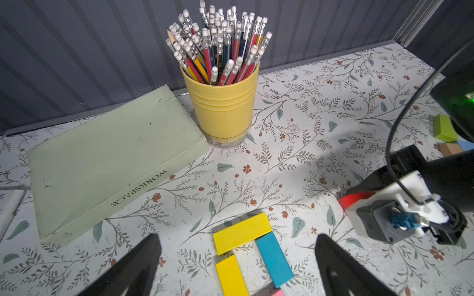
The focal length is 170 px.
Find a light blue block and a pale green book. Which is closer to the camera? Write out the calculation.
Light blue block: pixel (280, 271), depth: about 23.2 cm
Pale green book: pixel (99, 164), depth: about 28.5 cm
Comparison: 23.2 < 28.5
Answer: light blue block
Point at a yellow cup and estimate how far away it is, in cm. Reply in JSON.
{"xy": [223, 105], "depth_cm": 23.7}
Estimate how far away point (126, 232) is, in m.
0.271
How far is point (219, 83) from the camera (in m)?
0.209
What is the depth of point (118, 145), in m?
0.304
